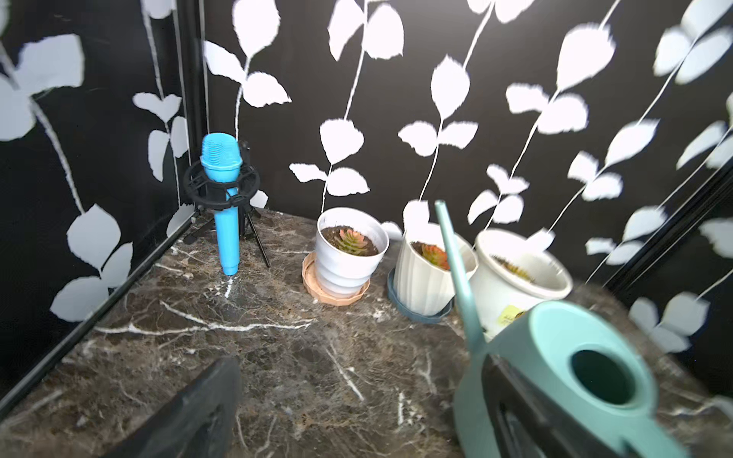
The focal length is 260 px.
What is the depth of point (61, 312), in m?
0.344
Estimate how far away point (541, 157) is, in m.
0.607
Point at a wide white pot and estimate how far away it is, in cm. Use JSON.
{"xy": [344, 271], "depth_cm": 41.7}
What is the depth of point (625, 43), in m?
0.494
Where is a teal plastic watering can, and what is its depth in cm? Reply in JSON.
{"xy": [558, 344], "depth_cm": 21.0}
